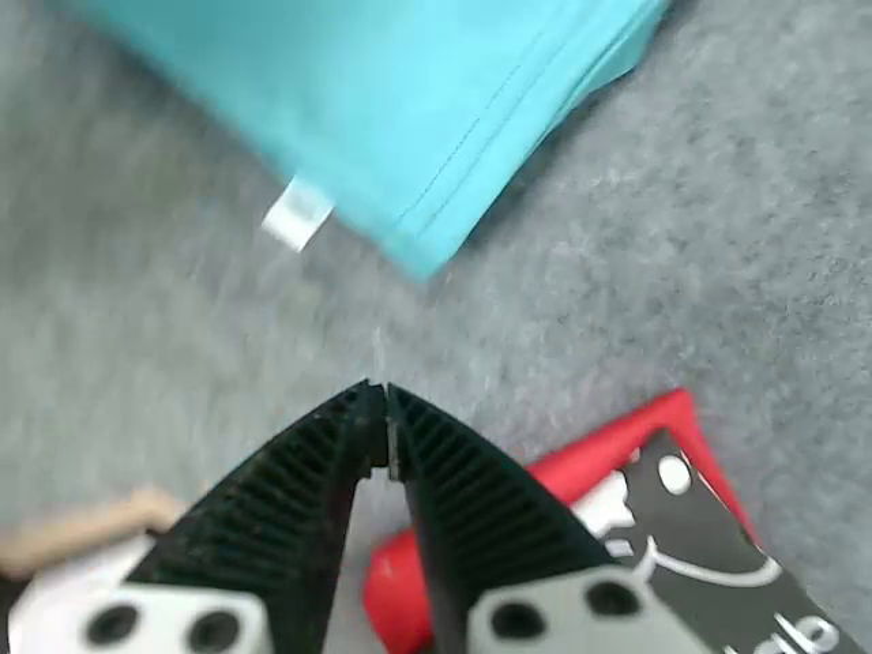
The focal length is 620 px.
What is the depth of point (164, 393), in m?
0.220
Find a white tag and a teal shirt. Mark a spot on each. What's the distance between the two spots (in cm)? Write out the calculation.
White tag: pixel (297, 217), depth ≈ 20.4 cm
Teal shirt: pixel (397, 96), depth ≈ 19.3 cm
Gap across the image ≈ 4.9 cm
Depth gap = 20.4 − 19.3 = 1.1 cm
Distance = √(gap across the image² + depth gap²) = √(4.9² + 1.1²) = 5.0 cm
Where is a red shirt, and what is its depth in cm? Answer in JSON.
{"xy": [600, 492], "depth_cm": 21.7}
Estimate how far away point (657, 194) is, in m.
0.208
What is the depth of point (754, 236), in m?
0.215
